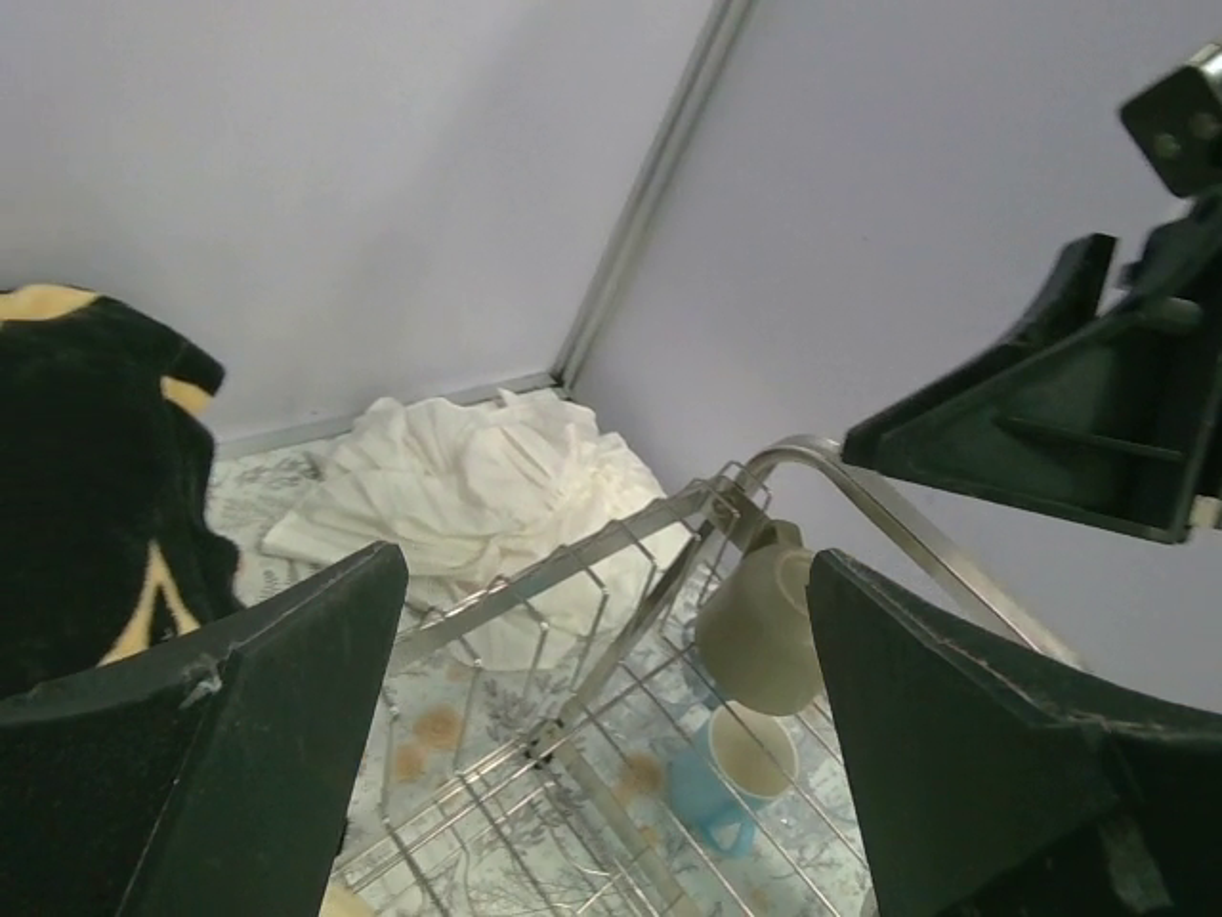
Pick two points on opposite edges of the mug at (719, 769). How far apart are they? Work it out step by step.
True size ≈ 7.8 cm
Edge pixels: (687, 749), (771, 801)
Size in pixels = √((771 − 687)² + (801 − 749)²) = 99 px
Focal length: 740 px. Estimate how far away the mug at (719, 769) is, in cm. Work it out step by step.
Distance from the camera = focal length × true size / size in pixels = 740 × 7.8 / 99 = 58.3 cm
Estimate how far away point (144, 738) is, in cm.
6.9
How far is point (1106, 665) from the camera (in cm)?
67.8
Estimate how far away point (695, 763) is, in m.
0.62
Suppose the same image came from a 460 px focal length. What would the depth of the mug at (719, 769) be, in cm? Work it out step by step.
Distance from the camera = focal length × true size / size in pixels = 460 × 7.8 / 99 = 36.2 cm
